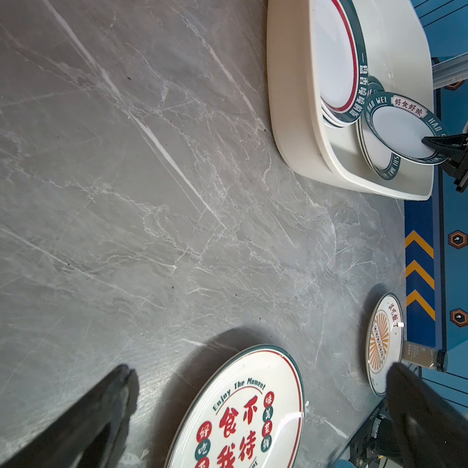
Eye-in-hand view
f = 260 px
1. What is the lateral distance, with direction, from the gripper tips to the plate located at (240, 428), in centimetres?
2.1 centimetres left
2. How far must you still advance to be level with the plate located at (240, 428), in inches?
4.4 inches
